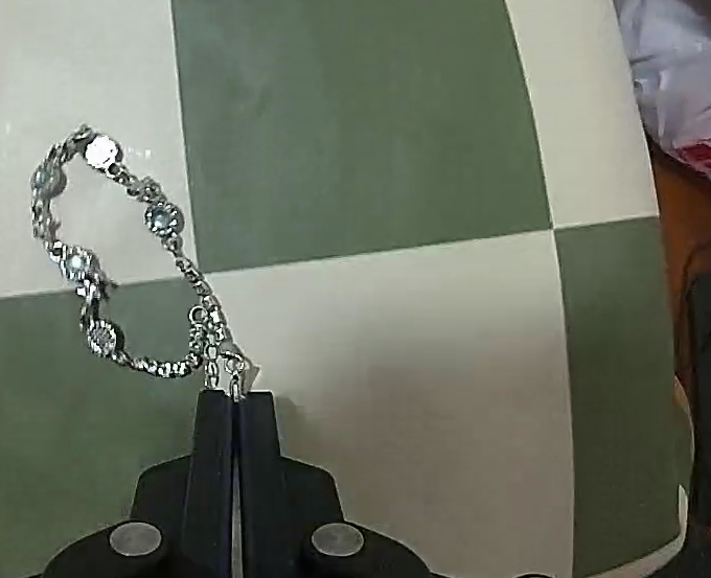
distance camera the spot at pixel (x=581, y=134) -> The camera is 13.7 cm from the spot at pixel (x=581, y=134).
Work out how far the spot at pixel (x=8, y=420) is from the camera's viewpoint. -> 12.7 cm from the camera.
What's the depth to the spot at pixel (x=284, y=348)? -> The camera is 13.2 cm from the spot at pixel (x=284, y=348).
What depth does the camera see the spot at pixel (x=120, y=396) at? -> That's 12.9 cm.
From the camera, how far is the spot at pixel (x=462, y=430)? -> Somewhere near 13.4 cm.
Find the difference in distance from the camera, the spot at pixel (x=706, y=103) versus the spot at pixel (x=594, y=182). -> 34.7 cm, approximately.
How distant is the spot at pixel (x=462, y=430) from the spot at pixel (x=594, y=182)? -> That's roughly 6.1 cm.
